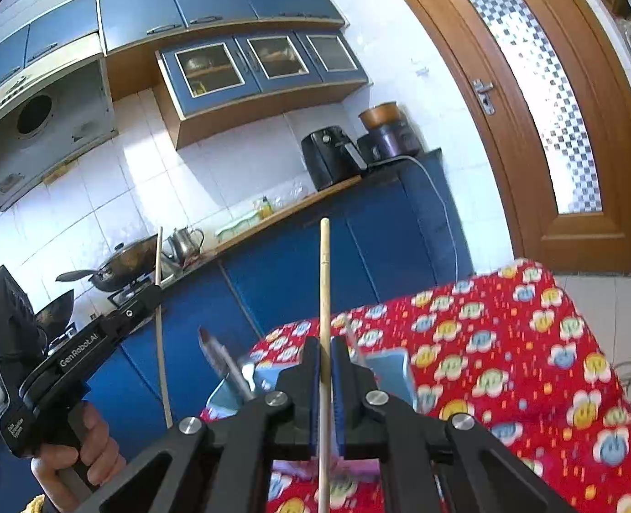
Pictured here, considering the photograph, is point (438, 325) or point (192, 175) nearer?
point (438, 325)

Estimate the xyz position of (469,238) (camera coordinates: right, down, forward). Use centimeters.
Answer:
(88.8, -11.5, 144.4)

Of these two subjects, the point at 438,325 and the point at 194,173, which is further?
the point at 194,173

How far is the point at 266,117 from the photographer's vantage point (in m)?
1.387

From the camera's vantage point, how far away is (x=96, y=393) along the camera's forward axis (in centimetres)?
54.8

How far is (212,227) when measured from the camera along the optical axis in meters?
1.250

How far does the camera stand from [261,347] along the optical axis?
21.65 inches

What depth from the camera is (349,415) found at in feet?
0.228

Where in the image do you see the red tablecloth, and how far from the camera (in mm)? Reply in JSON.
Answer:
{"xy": [527, 344], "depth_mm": 238}

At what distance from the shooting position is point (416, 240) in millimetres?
1221

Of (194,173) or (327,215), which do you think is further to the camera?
(194,173)

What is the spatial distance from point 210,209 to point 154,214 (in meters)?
0.272

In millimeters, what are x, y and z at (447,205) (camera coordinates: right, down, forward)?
(705, -281, 1372)

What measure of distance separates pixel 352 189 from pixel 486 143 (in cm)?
75.4

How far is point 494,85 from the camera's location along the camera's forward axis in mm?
912

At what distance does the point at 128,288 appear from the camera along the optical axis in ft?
2.750

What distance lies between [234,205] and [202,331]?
3.639 feet

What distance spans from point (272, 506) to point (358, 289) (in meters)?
0.875
